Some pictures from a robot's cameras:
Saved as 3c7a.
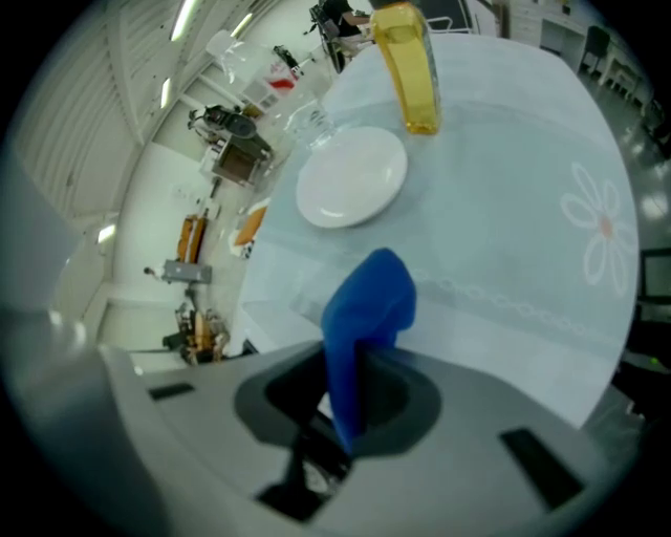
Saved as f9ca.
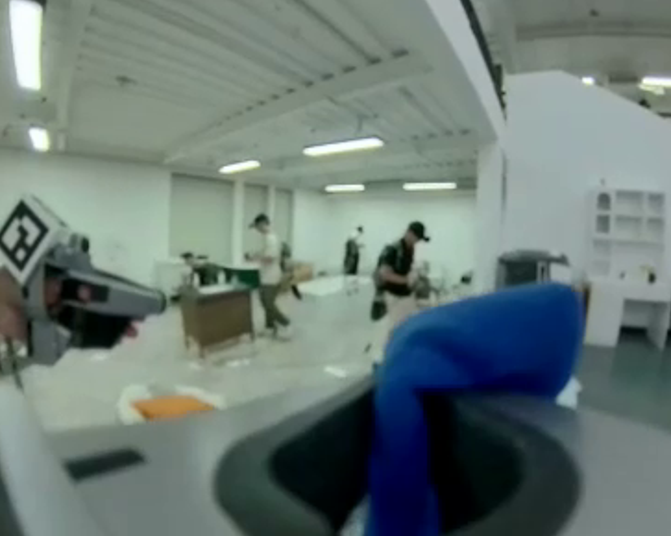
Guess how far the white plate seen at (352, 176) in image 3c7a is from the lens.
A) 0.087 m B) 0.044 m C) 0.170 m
C
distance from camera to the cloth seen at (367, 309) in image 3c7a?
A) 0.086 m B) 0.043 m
A
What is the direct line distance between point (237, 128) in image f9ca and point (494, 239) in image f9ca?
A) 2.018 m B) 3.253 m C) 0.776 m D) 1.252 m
B
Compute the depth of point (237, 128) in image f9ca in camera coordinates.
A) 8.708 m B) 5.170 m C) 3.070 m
C
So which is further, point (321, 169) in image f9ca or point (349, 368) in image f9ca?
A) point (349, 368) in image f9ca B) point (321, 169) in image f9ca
B
